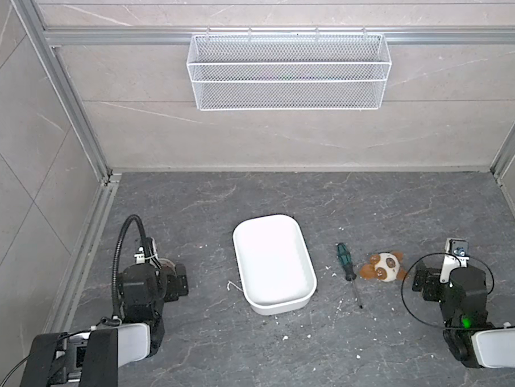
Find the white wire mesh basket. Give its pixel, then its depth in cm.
(223, 75), 90.0 cm
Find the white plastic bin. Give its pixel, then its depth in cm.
(277, 271), 101.3 cm
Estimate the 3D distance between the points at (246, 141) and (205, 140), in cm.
11.6
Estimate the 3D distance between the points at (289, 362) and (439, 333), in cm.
34.3
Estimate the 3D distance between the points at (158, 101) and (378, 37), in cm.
56.4
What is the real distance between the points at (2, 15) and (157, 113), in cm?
38.2
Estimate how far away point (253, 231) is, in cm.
104.1
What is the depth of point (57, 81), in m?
0.99
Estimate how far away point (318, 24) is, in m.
0.93
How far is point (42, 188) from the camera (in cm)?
96.2
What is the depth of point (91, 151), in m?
1.17
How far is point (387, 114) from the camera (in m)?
1.12
